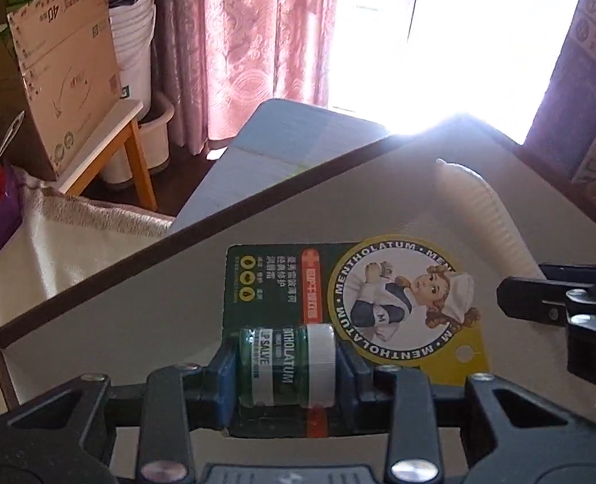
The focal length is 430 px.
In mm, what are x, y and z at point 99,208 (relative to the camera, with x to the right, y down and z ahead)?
(-356, -61, 709)

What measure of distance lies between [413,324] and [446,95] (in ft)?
4.25

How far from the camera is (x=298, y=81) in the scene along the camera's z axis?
1198mm

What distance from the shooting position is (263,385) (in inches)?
4.84

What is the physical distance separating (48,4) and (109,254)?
1.626ft

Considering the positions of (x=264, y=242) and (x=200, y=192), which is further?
(x=200, y=192)

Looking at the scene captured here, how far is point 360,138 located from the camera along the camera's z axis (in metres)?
0.43

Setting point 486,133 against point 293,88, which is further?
point 293,88

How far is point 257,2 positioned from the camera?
1055 millimetres

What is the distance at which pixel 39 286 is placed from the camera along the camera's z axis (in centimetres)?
59.9

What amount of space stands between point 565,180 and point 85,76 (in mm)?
913

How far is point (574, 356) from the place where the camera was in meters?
0.11

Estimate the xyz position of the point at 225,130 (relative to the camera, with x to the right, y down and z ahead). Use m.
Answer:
(-0.239, -0.368, 1.371)

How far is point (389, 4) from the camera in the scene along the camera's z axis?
3.546 feet

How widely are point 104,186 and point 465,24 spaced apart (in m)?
1.20

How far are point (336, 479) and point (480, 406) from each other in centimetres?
3.7

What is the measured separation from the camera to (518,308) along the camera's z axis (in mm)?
154

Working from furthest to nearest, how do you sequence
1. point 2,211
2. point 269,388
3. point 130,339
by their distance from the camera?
point 2,211
point 130,339
point 269,388

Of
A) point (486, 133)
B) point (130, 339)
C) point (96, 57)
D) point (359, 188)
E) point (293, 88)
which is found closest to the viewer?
point (130, 339)

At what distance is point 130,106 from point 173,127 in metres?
0.38

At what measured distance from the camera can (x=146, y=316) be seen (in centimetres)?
19.5

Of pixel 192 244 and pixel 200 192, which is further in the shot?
pixel 200 192

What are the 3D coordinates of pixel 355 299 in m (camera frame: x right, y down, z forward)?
(0.022, 0.023, 0.167)
